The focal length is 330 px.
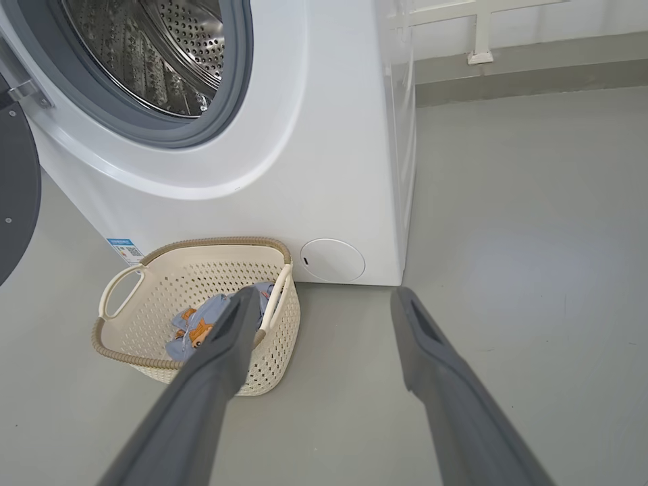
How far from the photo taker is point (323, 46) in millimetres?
313

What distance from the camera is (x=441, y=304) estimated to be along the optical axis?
52.6cm

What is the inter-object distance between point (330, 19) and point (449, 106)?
0.840 meters

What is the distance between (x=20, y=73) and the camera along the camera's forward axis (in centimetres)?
42.2

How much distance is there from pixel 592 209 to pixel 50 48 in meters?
0.869

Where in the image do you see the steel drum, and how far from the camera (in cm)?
[152, 55], 59.5 cm

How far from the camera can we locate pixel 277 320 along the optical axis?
41.9 centimetres

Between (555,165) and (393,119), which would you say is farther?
(555,165)

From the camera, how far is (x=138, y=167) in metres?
0.513

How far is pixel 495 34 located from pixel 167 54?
37.52 inches

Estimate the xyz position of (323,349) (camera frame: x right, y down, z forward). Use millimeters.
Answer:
(-2, 162, 515)

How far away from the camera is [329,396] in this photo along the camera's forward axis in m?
0.460

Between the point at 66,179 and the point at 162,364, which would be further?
the point at 66,179

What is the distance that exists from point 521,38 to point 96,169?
119.8 centimetres

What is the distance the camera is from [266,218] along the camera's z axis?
50.1cm

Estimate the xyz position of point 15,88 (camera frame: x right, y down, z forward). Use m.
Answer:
(-0.414, -0.208, 0.421)

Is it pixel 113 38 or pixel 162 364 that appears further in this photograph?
pixel 113 38

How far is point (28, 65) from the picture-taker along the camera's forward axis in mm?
421
